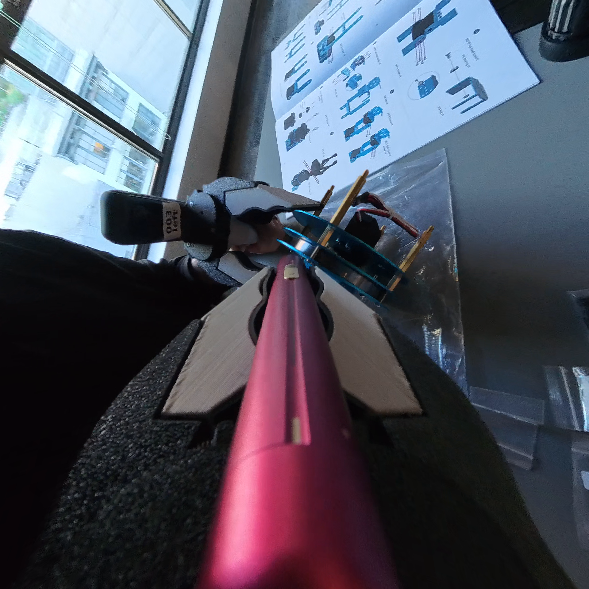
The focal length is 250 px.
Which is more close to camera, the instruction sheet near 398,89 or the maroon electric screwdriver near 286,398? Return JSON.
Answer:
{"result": "maroon electric screwdriver"}
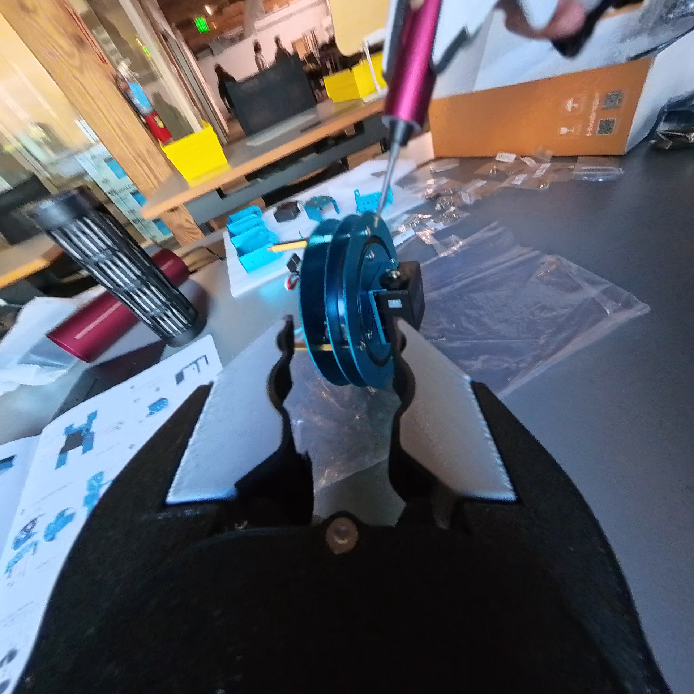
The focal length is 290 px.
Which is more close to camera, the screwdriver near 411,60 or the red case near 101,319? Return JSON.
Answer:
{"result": "screwdriver"}
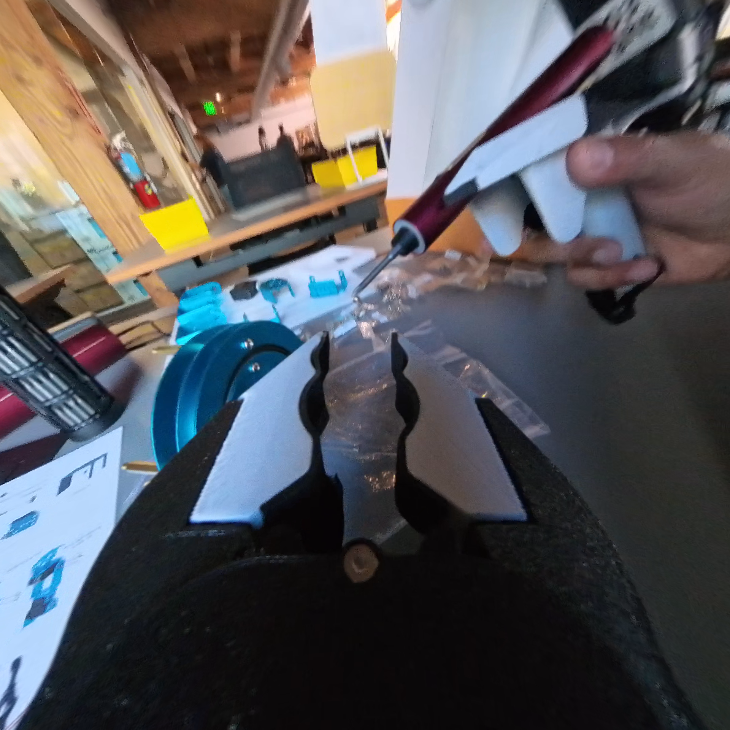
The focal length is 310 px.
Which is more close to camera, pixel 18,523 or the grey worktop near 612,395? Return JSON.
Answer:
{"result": "grey worktop near 612,395"}
